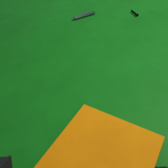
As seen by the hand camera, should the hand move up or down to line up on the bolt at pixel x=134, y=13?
up

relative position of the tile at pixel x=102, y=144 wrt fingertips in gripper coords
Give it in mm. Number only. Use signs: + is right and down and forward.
[7, -4, 14]

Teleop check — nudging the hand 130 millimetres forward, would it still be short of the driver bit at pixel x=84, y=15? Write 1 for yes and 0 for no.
1

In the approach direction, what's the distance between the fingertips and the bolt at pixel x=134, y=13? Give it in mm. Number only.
200

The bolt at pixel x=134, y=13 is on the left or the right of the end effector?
right

